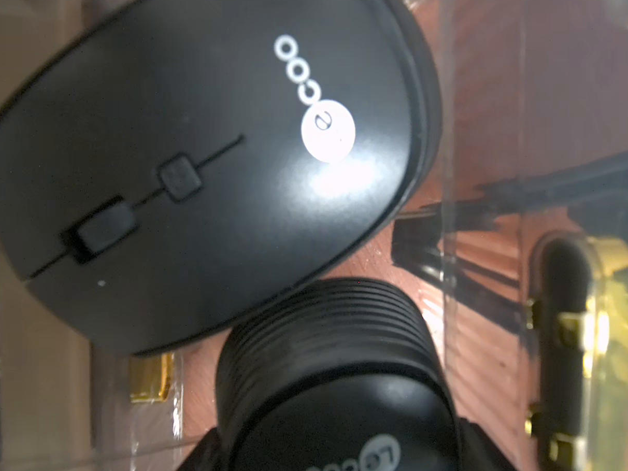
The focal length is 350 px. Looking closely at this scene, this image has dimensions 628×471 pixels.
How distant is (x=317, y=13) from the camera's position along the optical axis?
0.214 feet

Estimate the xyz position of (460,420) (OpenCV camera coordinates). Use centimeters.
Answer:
(4.0, 4.7, 9.0)

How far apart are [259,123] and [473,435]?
0.275 feet

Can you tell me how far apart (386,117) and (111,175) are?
55 mm

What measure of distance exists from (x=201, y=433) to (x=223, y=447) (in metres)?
0.131

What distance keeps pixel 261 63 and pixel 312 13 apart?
0.50 inches

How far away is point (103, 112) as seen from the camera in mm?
71

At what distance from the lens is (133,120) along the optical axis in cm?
7.0

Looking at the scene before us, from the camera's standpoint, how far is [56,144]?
0.073 m

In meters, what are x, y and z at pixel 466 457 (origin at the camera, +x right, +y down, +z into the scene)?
(0.037, 0.051, 0.081)

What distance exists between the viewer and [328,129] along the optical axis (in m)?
0.068

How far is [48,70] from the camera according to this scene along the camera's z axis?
0.072 meters

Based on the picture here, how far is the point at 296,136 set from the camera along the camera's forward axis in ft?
0.225

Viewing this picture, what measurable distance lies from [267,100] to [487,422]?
0.667 ft

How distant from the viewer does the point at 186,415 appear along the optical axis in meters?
0.190

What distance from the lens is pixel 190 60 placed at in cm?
6.8

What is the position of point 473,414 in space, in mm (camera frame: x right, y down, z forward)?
(91, 96, 189)
